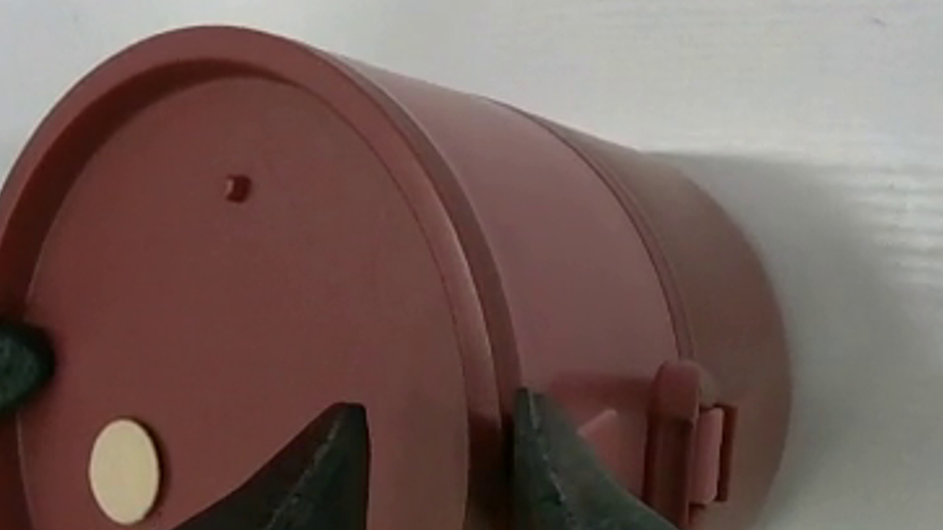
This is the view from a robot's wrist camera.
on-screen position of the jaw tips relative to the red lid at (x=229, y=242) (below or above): Below.
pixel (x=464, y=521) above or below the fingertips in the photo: Below.
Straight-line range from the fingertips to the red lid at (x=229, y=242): 6.7 centimetres.
